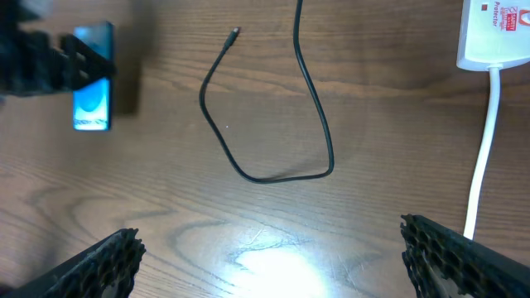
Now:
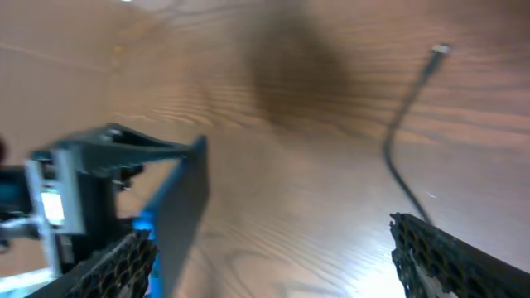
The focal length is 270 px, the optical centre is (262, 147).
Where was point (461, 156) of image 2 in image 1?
[243, 99]
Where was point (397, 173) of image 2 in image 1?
[207, 114]
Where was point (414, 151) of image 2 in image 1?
[218, 97]
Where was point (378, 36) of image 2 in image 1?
[201, 17]
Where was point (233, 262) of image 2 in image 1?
[74, 211]
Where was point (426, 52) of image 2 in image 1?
[228, 31]
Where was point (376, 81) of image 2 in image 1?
[198, 49]
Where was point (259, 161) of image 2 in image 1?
hidden
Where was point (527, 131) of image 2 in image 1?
[273, 82]
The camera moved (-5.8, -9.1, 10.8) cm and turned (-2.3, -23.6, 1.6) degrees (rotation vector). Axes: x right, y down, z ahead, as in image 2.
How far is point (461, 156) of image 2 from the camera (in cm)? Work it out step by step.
In image 1: (243, 99)
Lens distortion: small
Without the rotation = (243, 99) rotated by (2.3, 23.6, -1.6) degrees = (357, 83)
Shift in x = 357 - 461 = -104 px
Pixels from centre = 357 - 262 = 95 px
Depth = (focal length * move right - pixels from centre * move ahead) / shift = (270 * (-5.8) - 95 * 10.8) / (-104) = (-1566 - 1026) / (-104) = -2592 / (-104) = 24.9 cm
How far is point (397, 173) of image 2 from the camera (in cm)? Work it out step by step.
In image 1: (207, 114)
Lens distortion: small
Without the rotation = (207, 114) rotated by (2.3, 23.6, -1.6) degrees = (319, 103)
Shift in x = 319 - 397 = -78 px
Pixels from centre = 319 - 262 = 57 px
Depth = (focal length * move right - pixels from centre * move ahead) / shift = (270 * (-5.8) - 57 * 10.8) / (-78) = (-1566 - 615.6) / (-78) = -2181.6 / (-78) = 28.0 cm
